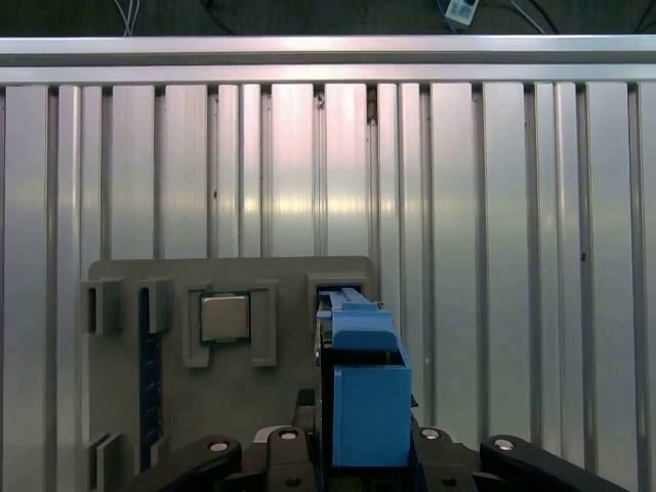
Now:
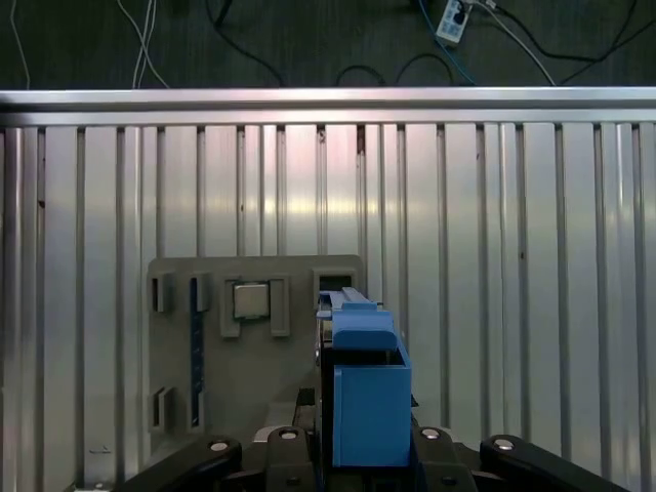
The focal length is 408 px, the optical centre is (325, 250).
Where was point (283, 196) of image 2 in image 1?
[269, 180]
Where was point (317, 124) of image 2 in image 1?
[314, 84]
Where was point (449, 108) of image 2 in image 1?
[488, 62]
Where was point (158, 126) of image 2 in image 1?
[103, 86]
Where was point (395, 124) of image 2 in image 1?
[417, 84]
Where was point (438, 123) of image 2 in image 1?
[473, 82]
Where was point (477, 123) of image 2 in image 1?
[525, 83]
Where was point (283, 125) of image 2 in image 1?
[269, 85]
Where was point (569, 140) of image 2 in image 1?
[646, 106]
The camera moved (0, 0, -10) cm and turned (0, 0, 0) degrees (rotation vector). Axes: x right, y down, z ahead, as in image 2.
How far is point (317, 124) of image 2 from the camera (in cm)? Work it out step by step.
Same point in image 1: (314, 84)
Lens distortion: small
With the camera's turn undone = (314, 84) rotated by (0, 0, 0) degrees = (314, 84)
Disparity in y = 84 − 124 = -40 px
Pixels from centre = 84 − 250 = -166 px
Depth = (focal length × move down − pixels from centre × move ahead) ÷ disparity = (408 × 0 − (-166) × (-10)) ÷ (-40) = (0 − 1660) ÷ (-40) = -1660 ÷ (-40) = 41.5 cm
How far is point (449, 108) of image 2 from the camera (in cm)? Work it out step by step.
Same point in image 1: (488, 62)
Lens distortion: small
With the camera's turn undone = (488, 62) rotated by (0, 0, 0) degrees = (488, 62)
Disparity in y = 62 − 108 = -46 px
Pixels from centre = 62 − 250 = -188 px
Depth = (focal length × move down − pixels from centre × move ahead) ÷ disparity = (408 × 0 − (-188) × (-10)) ÷ (-46) = (0 − 1880) ÷ (-46) = -1880 ÷ (-46) = 40.9 cm
